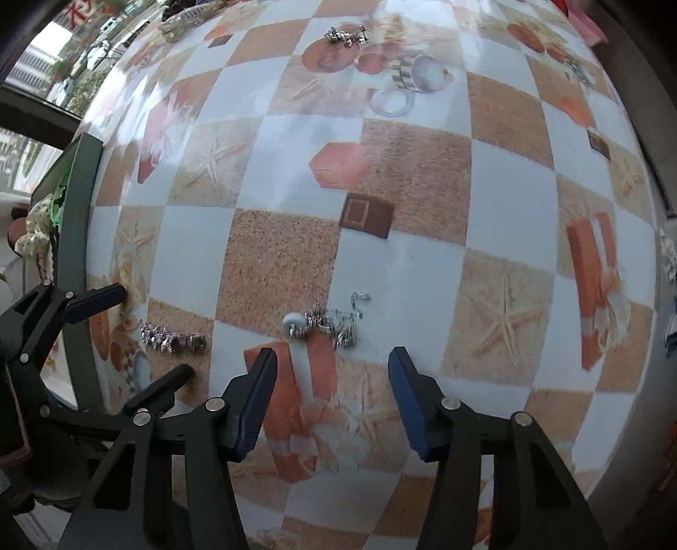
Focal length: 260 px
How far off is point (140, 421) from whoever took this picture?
~6.1 cm
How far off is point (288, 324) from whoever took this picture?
~13.1 cm
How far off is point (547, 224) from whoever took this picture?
~10.7 cm
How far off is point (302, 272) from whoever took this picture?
~13.2 cm
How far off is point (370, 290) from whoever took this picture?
~12.6 cm
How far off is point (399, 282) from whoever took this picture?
~12.3 cm
